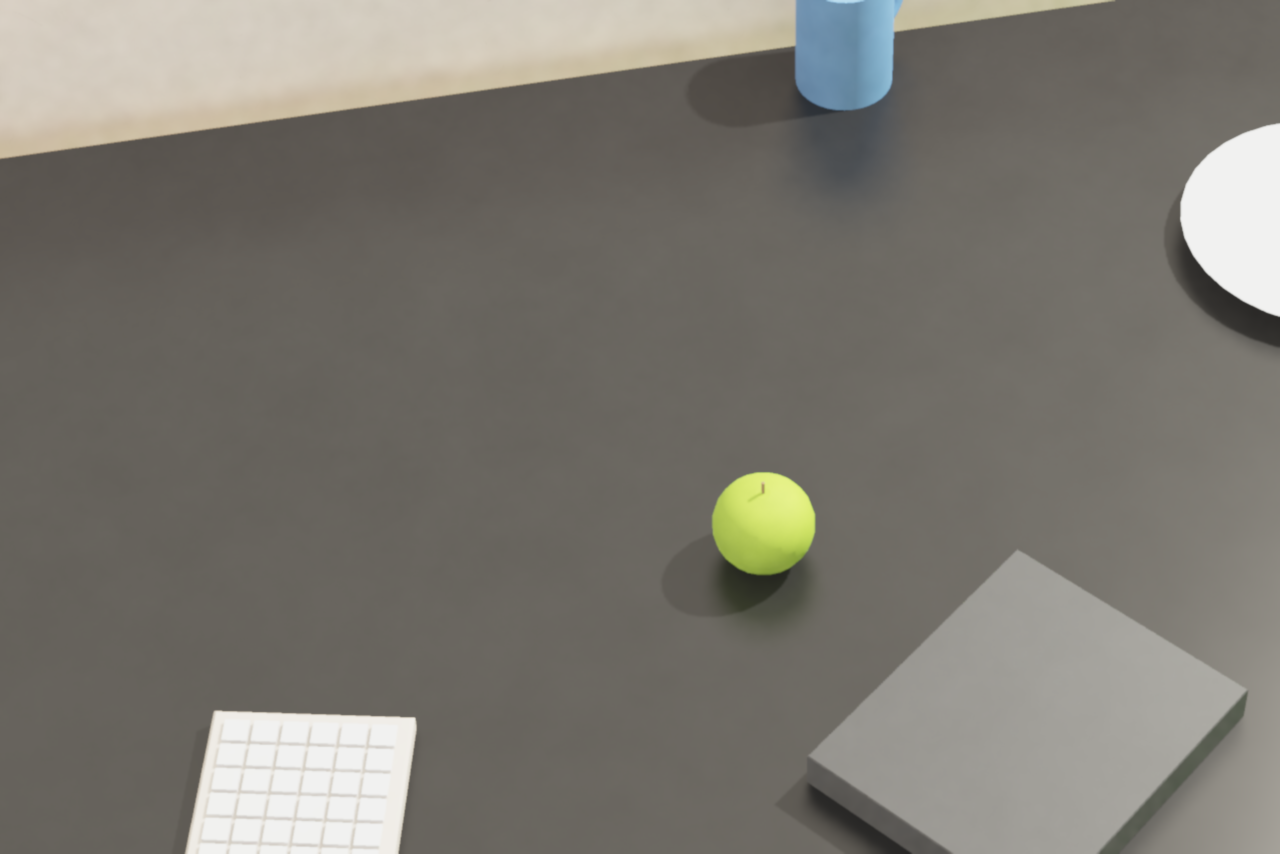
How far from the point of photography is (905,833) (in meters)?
1.872

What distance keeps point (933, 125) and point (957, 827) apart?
66.3 centimetres

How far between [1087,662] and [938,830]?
16.2 centimetres

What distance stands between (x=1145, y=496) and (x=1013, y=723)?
9.30 inches

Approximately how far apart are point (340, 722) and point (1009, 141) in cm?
71.7

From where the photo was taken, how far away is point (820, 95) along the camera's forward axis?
2.334 m

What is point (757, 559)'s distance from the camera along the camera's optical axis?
1.998 metres

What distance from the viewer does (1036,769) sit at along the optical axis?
1.886 metres

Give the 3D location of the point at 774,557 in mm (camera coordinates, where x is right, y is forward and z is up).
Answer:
(88, 1997, -85)

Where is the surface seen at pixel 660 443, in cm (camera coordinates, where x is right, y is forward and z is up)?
(1.4, 211.6, -1.1)

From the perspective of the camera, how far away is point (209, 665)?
78.77 inches

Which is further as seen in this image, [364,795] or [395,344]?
[395,344]

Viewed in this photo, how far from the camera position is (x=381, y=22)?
2.356m

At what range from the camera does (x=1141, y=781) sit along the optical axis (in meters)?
1.877

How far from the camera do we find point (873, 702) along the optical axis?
192.5 cm

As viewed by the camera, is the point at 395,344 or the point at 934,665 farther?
the point at 395,344

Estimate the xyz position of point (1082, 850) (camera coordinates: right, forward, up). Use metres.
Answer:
(0.268, 1.845, -0.256)

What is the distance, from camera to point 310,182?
2306 millimetres

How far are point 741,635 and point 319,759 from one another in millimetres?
289

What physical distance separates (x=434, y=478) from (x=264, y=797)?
292 mm
